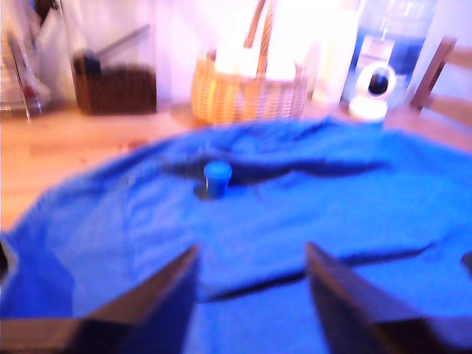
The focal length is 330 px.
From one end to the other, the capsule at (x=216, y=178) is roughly 49 mm.
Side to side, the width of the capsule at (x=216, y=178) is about 34 mm.
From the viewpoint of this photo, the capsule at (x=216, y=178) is 419 mm away.
